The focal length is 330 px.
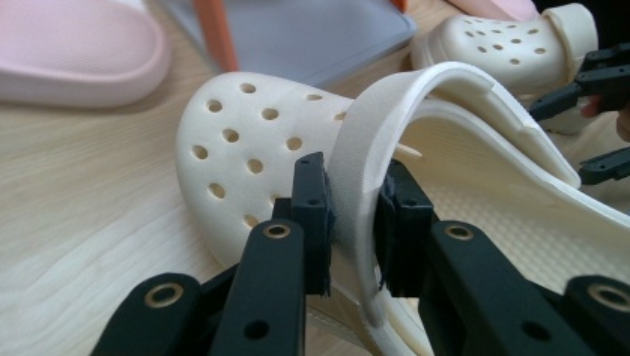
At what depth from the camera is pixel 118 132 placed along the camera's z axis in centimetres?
22.4

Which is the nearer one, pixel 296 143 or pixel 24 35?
pixel 296 143

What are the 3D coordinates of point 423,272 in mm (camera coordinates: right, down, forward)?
(26, 23, 79)

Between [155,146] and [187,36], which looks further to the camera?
[187,36]

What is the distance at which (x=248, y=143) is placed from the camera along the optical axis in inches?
6.31

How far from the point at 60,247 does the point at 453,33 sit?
344 mm

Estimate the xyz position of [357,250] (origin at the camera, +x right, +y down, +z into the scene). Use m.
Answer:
(0.011, 0.020, 0.089)

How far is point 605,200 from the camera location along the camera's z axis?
0.369 meters

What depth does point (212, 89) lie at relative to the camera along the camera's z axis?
0.562 ft

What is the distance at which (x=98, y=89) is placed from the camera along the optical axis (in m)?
0.211

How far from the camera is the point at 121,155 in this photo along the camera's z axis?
21.8cm

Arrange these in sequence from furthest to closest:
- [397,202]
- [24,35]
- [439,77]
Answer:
[24,35], [439,77], [397,202]

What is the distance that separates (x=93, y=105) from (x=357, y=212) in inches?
8.50

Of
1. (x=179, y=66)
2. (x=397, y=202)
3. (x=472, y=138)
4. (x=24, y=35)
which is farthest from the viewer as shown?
(x=179, y=66)

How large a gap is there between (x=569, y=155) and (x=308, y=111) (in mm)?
378

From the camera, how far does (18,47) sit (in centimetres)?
19.8

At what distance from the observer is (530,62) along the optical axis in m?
0.307

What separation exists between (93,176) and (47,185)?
0.024 metres

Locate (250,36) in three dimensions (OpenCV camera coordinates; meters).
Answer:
(-0.058, -0.127, 0.292)

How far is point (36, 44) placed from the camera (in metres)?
0.202

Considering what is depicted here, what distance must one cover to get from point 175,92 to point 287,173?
15.7 cm

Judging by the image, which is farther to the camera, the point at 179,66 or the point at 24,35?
the point at 179,66

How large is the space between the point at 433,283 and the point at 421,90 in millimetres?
55
